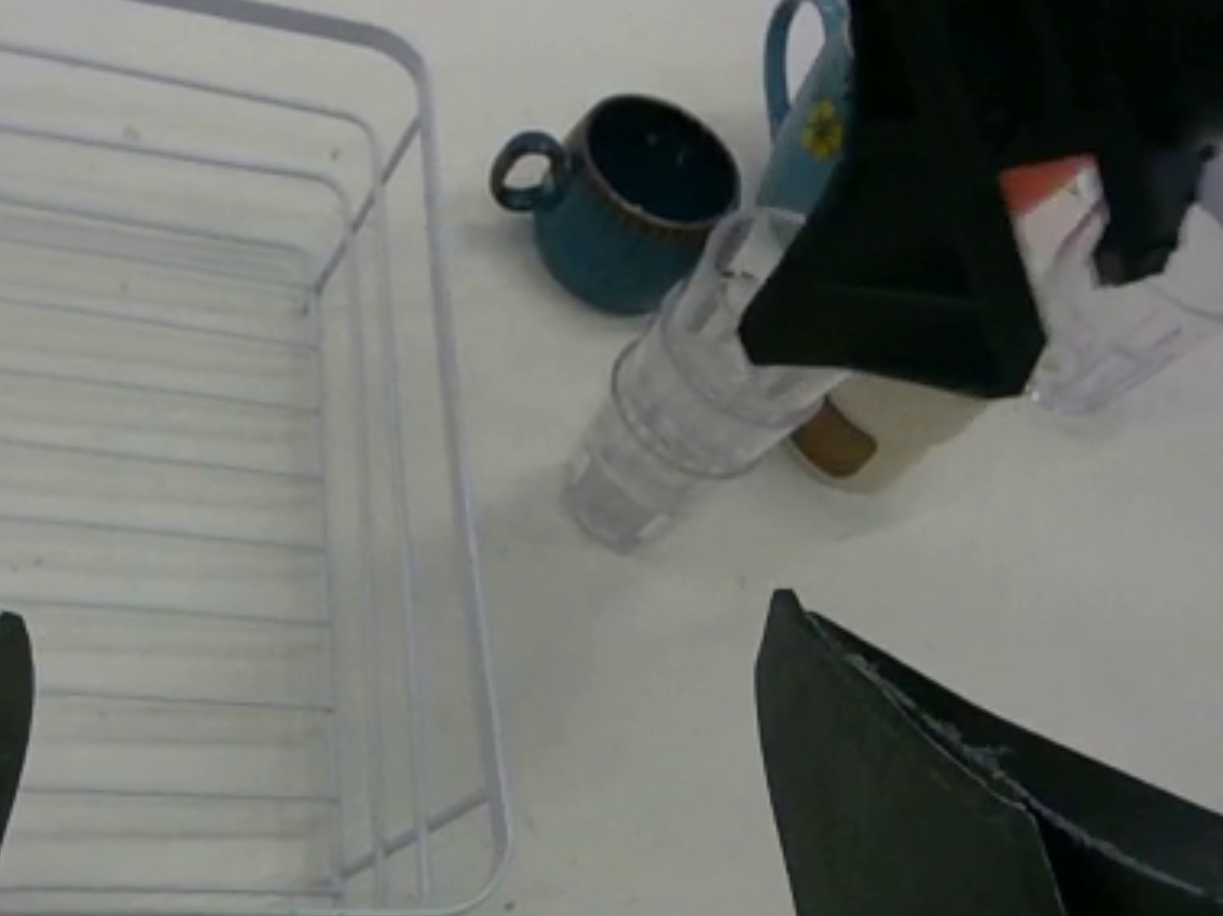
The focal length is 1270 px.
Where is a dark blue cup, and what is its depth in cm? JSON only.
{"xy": [642, 234], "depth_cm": 51.7}
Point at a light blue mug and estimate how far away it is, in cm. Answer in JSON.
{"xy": [813, 114], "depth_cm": 57.5}
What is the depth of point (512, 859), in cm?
41.8
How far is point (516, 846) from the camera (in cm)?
42.1
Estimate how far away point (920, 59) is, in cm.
24.4
